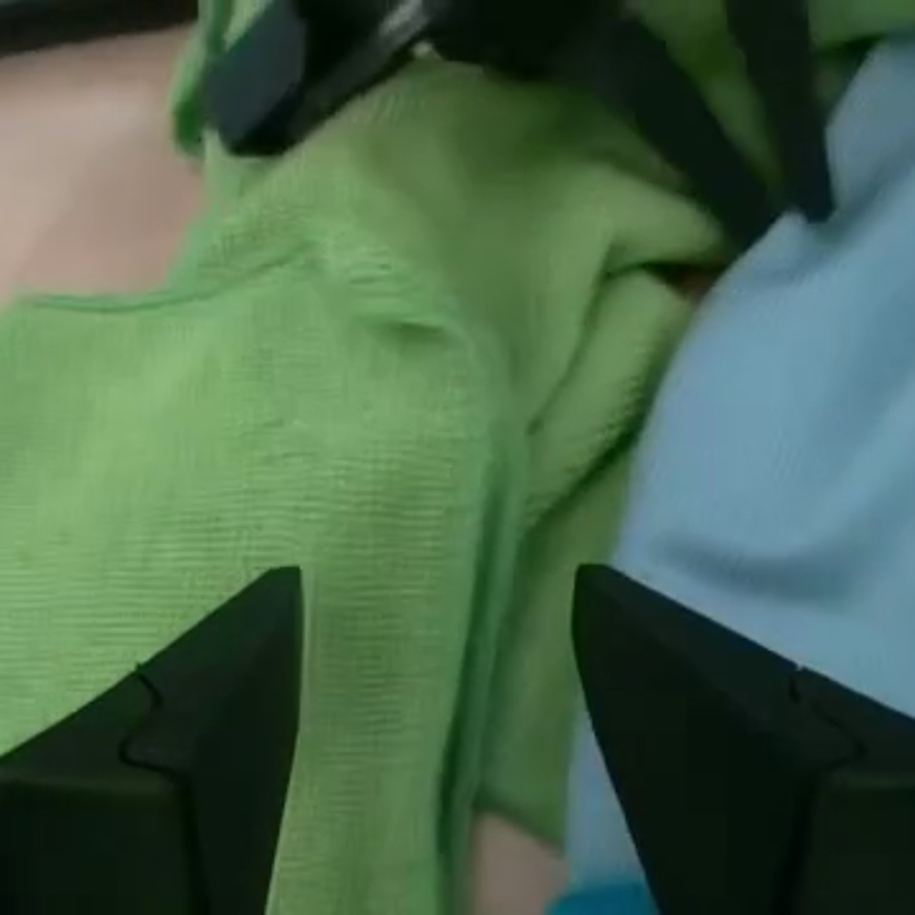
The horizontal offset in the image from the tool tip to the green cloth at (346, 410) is 1.3 centimeters left.
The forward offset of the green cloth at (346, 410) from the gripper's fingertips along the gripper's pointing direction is 3.0 centimeters.
